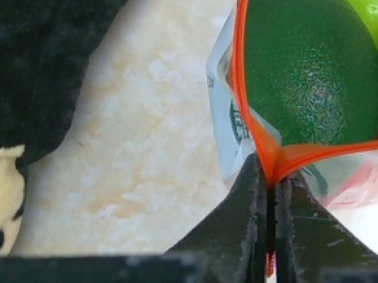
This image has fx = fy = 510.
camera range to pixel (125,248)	41.9 centimetres
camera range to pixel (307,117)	16.4 centimetres
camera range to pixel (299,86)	16.4 centimetres
